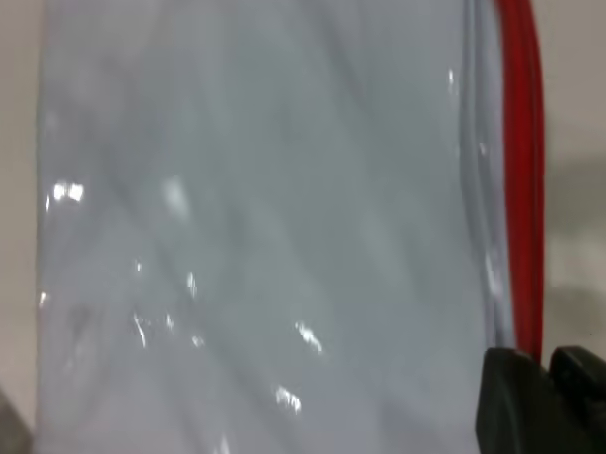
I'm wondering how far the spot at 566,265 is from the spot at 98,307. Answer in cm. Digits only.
19.0
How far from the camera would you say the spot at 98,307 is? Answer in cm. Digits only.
26.8
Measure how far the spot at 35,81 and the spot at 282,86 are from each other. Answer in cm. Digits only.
11.8
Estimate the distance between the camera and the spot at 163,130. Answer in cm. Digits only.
25.3
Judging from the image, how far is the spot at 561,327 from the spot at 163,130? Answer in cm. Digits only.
16.9
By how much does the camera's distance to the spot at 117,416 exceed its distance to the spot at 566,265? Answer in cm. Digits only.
6.2
